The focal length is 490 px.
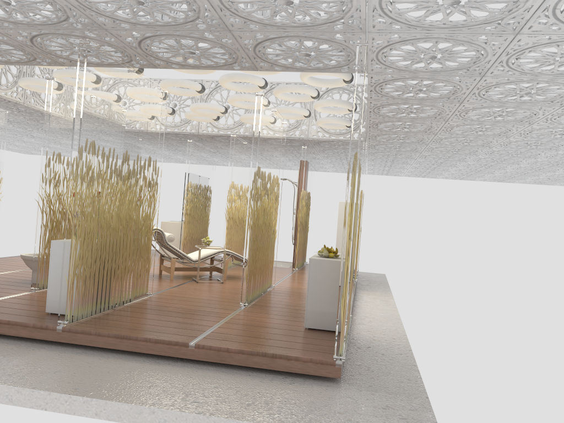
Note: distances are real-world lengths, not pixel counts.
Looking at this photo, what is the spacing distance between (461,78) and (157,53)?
3.34m

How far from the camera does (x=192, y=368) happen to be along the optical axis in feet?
13.2

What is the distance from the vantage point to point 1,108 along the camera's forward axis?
371 inches

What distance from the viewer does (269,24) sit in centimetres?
425

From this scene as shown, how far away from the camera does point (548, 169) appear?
40.9 feet

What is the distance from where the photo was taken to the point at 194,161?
10842mm

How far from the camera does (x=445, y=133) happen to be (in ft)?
28.3

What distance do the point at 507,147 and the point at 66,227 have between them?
27.4ft

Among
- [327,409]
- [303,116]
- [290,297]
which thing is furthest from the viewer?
[303,116]

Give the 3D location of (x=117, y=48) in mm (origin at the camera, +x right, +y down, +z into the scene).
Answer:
(-1769, -1745, 5237)

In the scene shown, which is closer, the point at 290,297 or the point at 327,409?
the point at 327,409

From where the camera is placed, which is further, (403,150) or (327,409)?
(403,150)

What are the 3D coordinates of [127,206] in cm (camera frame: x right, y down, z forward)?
(-170, -6, 537)

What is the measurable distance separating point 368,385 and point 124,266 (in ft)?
9.68

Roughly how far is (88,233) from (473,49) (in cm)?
398

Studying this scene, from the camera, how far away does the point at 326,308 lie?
4.96 meters

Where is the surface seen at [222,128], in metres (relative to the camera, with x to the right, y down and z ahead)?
(-1.31, -1.83, 10.79)

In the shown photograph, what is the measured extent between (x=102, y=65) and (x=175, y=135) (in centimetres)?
677

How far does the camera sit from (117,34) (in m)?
4.79

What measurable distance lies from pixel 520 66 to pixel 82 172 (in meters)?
4.35

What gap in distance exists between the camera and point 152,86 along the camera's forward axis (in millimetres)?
5750

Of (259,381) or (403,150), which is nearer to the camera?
(259,381)

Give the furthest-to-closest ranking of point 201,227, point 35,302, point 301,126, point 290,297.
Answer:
point 201,227
point 301,126
point 290,297
point 35,302
